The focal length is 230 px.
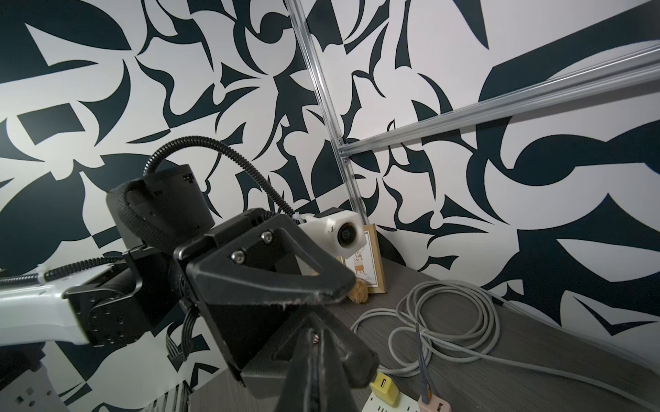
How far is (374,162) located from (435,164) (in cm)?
20.6

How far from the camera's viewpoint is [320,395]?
6.3 cm

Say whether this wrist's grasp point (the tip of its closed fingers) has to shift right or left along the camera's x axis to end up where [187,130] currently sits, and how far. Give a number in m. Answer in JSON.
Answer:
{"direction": "left", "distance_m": 0.353}

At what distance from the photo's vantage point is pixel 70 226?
0.538m

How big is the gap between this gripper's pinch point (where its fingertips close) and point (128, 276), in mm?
178

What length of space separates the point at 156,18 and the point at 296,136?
43.8 cm

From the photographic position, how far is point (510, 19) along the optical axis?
1.094 ft

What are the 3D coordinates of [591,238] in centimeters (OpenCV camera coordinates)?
(43.0, 4.5, 36.2)

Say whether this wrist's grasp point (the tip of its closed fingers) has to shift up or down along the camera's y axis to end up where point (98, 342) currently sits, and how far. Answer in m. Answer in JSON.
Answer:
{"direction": "down", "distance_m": 0.049}

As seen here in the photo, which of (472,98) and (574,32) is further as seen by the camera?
(472,98)

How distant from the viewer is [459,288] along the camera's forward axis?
1.908 ft

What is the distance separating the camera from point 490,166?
0.442 meters

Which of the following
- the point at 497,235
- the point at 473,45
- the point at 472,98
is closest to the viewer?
the point at 473,45

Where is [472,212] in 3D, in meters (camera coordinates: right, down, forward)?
(0.344, 0.009, 0.511)

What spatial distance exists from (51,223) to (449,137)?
899 millimetres

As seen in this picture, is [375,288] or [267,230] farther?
[375,288]

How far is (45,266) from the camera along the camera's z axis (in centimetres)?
52.4

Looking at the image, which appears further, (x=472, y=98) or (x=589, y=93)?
(x=472, y=98)

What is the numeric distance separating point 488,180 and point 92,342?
60.3 cm

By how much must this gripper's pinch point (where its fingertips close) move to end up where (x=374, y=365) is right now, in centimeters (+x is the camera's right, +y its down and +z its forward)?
(2.7, 2.1, 1.7)

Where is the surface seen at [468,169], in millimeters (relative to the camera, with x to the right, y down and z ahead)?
(315, -75, 481)

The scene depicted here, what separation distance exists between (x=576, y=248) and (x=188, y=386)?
0.959m

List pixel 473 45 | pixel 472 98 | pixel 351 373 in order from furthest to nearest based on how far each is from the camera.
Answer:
1. pixel 472 98
2. pixel 473 45
3. pixel 351 373

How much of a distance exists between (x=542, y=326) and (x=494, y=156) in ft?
1.055

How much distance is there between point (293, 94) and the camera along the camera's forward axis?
744 millimetres

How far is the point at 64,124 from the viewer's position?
519 mm

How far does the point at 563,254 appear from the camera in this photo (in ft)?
1.317
